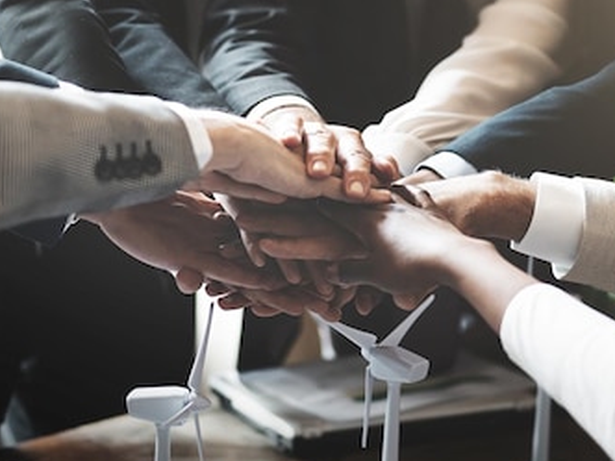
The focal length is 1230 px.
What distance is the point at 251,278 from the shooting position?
1342mm

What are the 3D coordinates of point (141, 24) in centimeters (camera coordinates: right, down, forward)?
(-20, -24, 145)

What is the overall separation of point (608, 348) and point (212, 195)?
55 centimetres

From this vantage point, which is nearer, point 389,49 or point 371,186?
point 371,186

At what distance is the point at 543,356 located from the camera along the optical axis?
37.7 inches

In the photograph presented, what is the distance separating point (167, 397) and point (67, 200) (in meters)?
0.21

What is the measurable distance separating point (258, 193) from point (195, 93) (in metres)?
0.24

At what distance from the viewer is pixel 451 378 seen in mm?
1633

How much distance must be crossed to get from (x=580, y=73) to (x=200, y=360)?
79 cm

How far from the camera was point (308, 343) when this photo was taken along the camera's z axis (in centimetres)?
202

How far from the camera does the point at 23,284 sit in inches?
62.4

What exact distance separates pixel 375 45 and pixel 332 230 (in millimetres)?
414

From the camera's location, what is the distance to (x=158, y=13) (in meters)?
1.48

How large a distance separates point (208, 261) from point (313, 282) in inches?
4.6

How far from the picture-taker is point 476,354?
1807 mm

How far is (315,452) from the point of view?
4.73ft

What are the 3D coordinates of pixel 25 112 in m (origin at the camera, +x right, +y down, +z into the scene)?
(-0.21, -0.09, 0.93)

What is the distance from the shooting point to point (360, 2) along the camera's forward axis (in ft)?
5.34

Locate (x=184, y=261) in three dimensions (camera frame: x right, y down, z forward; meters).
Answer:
(-0.13, 0.03, 1.33)

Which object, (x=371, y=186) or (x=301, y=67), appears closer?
(x=371, y=186)
